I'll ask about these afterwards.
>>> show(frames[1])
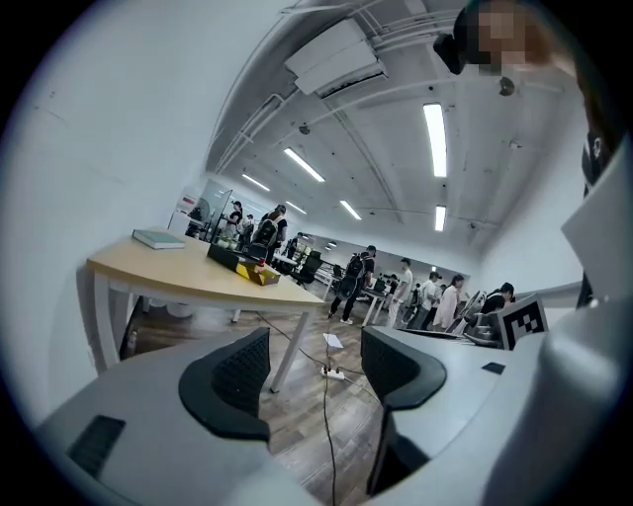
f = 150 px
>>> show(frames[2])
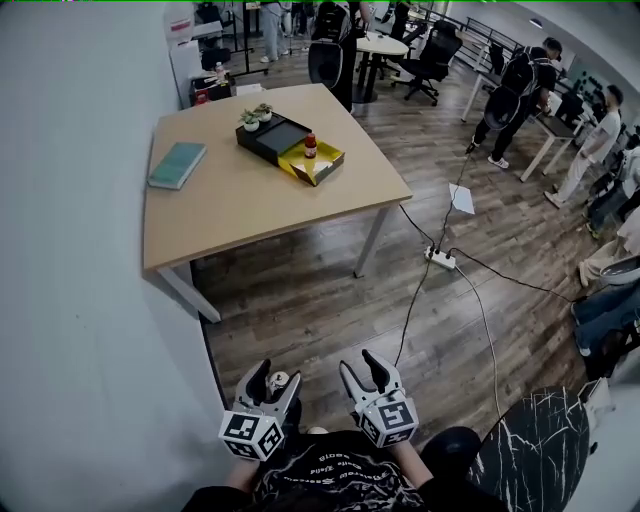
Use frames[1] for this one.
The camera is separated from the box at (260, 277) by 2.3 feet.
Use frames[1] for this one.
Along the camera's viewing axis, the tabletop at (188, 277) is 1.4 feet out.
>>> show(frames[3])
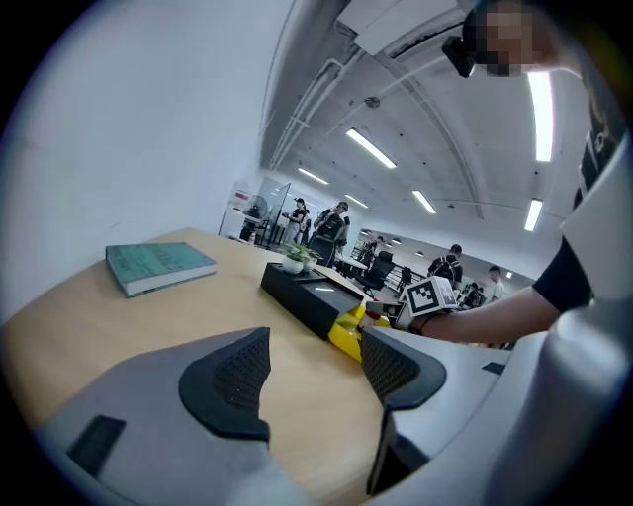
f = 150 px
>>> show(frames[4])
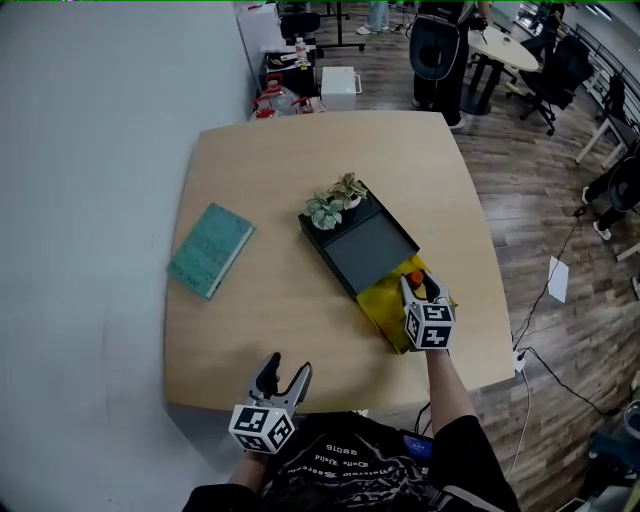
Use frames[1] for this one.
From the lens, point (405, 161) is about 8.5 feet away.
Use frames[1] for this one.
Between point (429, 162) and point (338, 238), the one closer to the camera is point (429, 162).
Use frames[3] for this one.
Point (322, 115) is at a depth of 9.1 feet.
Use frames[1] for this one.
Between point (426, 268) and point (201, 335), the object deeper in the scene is point (426, 268).
